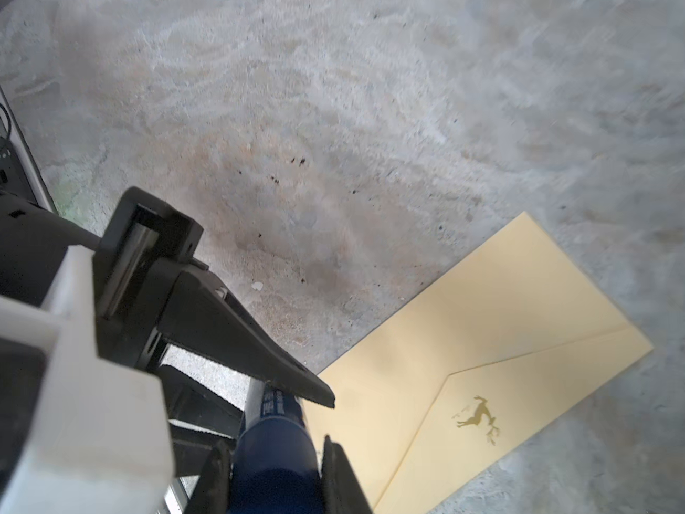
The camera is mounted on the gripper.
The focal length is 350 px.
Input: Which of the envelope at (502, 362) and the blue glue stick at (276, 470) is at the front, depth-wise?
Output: The blue glue stick is closer.
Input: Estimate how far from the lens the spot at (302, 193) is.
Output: Around 292 mm.
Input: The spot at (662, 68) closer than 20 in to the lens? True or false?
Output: True.
